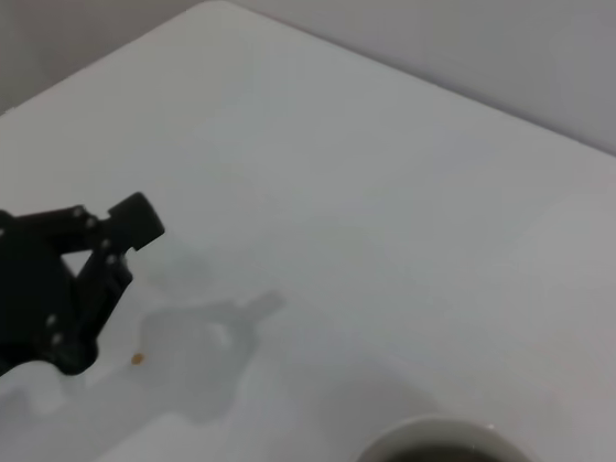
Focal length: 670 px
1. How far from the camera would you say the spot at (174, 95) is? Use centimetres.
57.6 centimeters
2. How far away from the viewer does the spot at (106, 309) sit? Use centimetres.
28.1 centimeters
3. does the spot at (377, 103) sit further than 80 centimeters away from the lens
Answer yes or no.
no
